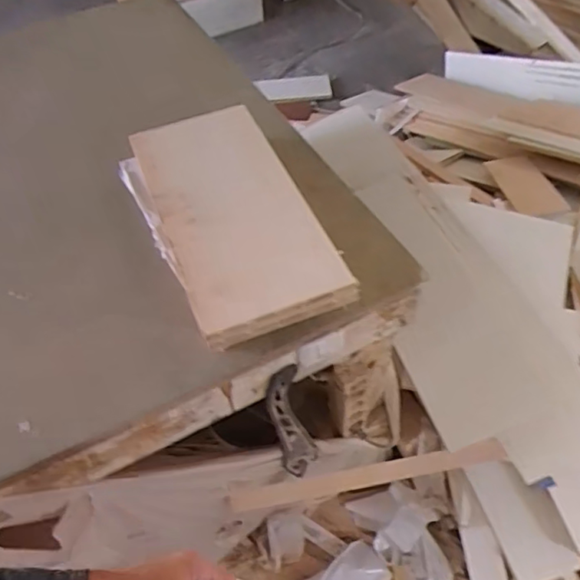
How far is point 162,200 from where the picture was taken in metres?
0.961

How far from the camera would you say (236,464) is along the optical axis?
102.6cm

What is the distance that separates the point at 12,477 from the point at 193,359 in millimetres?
272

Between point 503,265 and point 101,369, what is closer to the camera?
point 101,369

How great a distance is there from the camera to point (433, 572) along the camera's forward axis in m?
1.281

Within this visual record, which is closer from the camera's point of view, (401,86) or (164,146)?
(164,146)

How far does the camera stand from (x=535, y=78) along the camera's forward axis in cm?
190.3

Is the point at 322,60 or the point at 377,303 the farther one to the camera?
the point at 322,60

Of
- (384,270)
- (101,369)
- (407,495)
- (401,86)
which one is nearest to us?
(101,369)

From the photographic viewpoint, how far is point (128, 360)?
83.4 cm

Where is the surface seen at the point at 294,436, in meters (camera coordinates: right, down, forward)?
(0.008, 0.265, 1.054)

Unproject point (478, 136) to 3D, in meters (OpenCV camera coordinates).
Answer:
(0.641, -0.524, 1.981)

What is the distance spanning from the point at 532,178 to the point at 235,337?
1.210m

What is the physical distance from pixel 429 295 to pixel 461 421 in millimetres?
311

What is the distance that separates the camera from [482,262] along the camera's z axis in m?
1.419

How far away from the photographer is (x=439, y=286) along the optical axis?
144.3 cm

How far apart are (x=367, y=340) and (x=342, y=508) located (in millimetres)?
599

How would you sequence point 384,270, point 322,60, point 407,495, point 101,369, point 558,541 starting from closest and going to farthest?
point 101,369 < point 384,270 < point 558,541 < point 407,495 < point 322,60

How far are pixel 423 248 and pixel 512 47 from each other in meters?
1.111

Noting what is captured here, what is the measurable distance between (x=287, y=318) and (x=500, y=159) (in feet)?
3.884

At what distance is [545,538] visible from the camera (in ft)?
3.675

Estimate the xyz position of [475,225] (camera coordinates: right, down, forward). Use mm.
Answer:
(459, -159, 1440)

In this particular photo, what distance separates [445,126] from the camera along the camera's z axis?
205.2 centimetres
